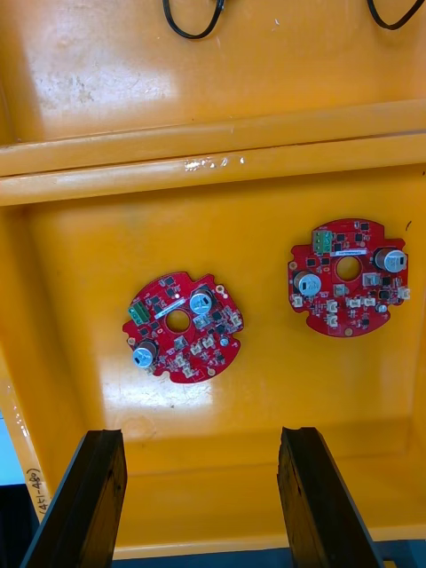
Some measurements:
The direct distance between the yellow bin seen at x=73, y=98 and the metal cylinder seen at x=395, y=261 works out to 249 mm.
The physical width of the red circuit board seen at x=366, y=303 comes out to 89 mm.
